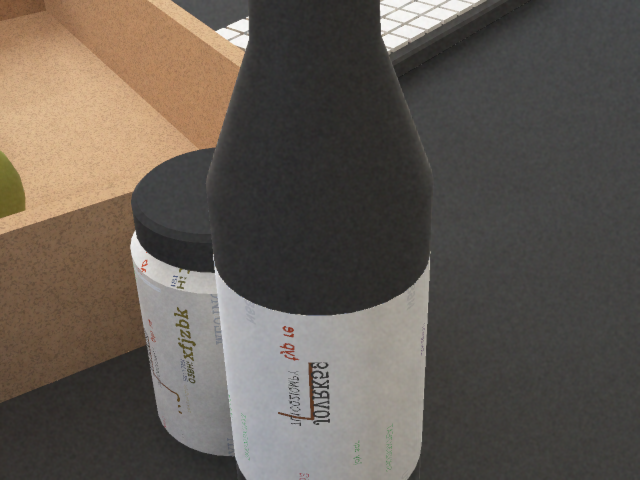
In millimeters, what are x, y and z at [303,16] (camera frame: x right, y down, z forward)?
(-4, -50, 217)

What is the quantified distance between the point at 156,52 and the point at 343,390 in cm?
34.3

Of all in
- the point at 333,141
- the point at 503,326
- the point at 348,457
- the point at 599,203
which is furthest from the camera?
the point at 599,203

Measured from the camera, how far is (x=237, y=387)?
27.9 centimetres

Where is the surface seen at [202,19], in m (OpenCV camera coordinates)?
(-0.086, -0.161, 0.713)

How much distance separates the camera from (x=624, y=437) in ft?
1.198

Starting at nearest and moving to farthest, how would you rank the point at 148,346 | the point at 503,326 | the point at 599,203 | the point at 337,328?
1. the point at 337,328
2. the point at 148,346
3. the point at 503,326
4. the point at 599,203

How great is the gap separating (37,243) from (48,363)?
0.057 m

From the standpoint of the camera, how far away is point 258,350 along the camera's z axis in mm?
261

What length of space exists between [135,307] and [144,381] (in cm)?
3.1

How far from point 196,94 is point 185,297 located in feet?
0.760

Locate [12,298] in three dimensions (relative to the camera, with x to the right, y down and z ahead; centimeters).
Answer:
(-11.6, 2.2, 36.9)

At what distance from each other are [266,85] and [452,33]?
44.7cm

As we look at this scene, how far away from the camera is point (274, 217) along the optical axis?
9.24 inches

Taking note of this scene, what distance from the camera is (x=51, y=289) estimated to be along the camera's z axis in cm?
37.7

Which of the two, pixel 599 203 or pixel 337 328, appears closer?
pixel 337 328

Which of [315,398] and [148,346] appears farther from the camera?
[148,346]

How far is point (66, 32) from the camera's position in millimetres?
692

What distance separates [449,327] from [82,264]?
0.156m

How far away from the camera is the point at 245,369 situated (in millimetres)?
270

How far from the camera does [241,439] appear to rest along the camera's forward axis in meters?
0.292

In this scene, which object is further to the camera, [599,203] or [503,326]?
[599,203]

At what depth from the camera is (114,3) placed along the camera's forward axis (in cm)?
59.0
